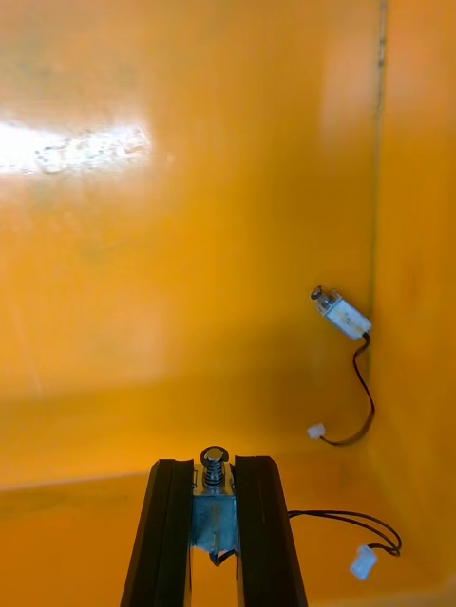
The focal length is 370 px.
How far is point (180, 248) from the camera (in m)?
0.149
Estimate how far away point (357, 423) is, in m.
0.182
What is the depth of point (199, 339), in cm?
16.4
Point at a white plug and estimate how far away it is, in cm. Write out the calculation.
Position in the image: (363, 561)
Opposite edges: (354, 577), (371, 548)
Size in pixels = √((371 - 354)² + (577 - 548)²) = 34 px
Physical size ≈ 1.3 cm
Distance from the camera = focal length × physical size / size in pixels = 370 × 1.3 / 34 = 14.1 cm
